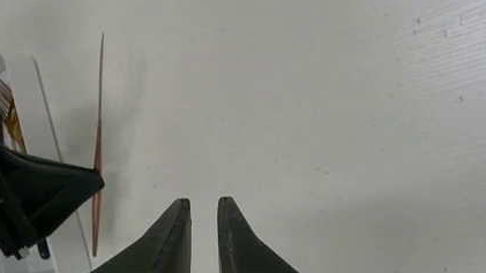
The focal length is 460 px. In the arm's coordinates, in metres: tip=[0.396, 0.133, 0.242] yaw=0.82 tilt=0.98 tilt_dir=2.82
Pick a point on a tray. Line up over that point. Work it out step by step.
Tray: pixel (43, 128)
Spot straight below the gripper: (371, 167)
Gap right in the picture ≈ -0.341 m
Gap up in the picture ≈ 0.037 m
Picture right, in the arm's axes = (cos(yaw), sin(yaw)) = (cos(0.82), sin(0.82)) = (0.682, 0.731)
Picture up, in the arm's axes = (-sin(yaw), cos(yaw)) = (-0.731, 0.682)
Move = gap right · picture right + gap up · picture up = -0.341 · (0.682, 0.731) + 0.037 · (-0.731, 0.682) = (-0.260, -0.224) m
Target = tip + move = (0.396, 0.133) + (-0.260, -0.224) = (0.136, -0.091) m
Distance to move = √((-0.260)² + (-0.224)²) = 0.343 m
Already lined up (within 0.02 m)? 0.343 ≥ 0.02, so no
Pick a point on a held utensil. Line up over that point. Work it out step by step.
Held utensil: pixel (97, 145)
Spot straight below the gripper: (371, 167)
Gap right in the picture ≈ -0.274 m
Gap up in the picture ≈ 0.018 m
Picture right, in the arm's axes = (cos(yaw), sin(yaw)) = (cos(0.82), sin(0.82)) = (0.682, 0.731)
Picture up, in the arm's axes = (-sin(yaw), cos(yaw)) = (-0.731, 0.682)
Move = gap right · picture right + gap up · picture up = -0.274 · (0.682, 0.731) + 0.018 · (-0.731, 0.682) = (-0.200, -0.188) m
Target = tip + move = (0.396, 0.133) + (-0.200, -0.188) = (0.196, -0.055) m
Distance to move = √((-0.200)² + (-0.188)²) = 0.274 m
Already lined up (within 0.02 m)? 0.274 ≥ 0.02, so no
